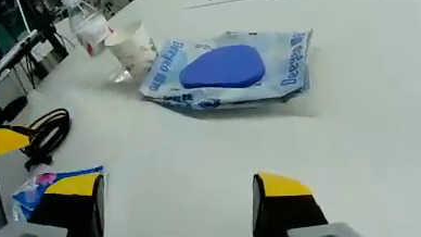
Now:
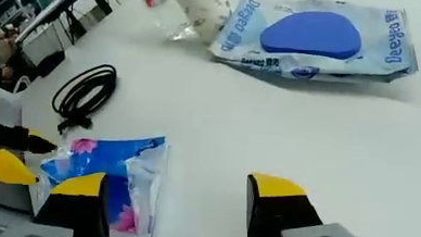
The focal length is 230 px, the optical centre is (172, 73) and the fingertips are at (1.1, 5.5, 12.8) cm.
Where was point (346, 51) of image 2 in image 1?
[248, 80]
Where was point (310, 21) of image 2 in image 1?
[222, 55]
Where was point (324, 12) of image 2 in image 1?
[237, 45]
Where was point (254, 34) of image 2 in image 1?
[176, 73]
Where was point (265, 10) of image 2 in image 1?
[187, 49]
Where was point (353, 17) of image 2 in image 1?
[261, 47]
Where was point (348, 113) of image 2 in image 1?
[251, 133]
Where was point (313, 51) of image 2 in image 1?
[219, 84]
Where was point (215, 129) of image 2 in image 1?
[144, 158]
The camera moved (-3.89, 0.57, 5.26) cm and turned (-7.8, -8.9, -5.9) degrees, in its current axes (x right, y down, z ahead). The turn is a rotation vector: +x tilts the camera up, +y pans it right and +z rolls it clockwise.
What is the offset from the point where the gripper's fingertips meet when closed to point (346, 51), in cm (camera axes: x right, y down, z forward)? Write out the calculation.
Same point in image 1: (248, 80)
Lens distortion: too large to triangulate
Depth: about 15.4 cm
Right of the camera: about 14.8 cm
Down from the camera: about -1.9 cm
Offset = (right, down, depth) - fingertips = (14.8, -1.9, 15.4) - (1.1, 5.5, 12.8) = (13.7, -7.4, 2.6) cm
Between the fingers? no
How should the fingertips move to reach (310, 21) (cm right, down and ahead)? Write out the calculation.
Same point in image 1: (222, 55)
Lens distortion: too large to triangulate
Depth: about 20.8 cm
Right of the camera: about 14.7 cm
Down from the camera: about -5.6 cm
Offset = (right, down, depth) - fingertips = (14.7, -5.6, 20.8) - (1.1, 5.5, 12.8) = (13.6, -11.1, 8.0) cm
Between the fingers? no
